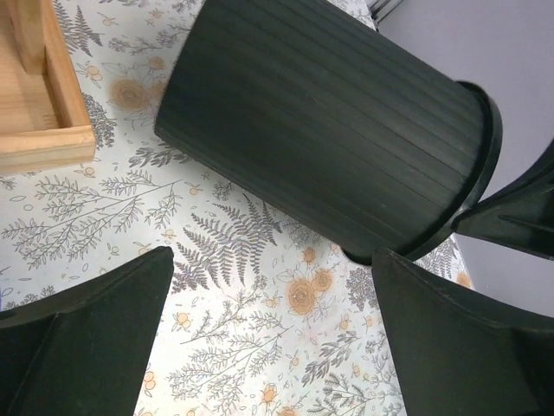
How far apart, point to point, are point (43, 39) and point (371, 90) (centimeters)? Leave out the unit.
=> 28.3
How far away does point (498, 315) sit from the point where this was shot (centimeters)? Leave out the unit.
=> 7.7
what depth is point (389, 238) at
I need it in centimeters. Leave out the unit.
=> 30.0
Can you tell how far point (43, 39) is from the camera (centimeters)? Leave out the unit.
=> 28.8
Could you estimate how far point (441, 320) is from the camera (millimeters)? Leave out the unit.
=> 89
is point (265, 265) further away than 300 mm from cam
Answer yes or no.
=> yes
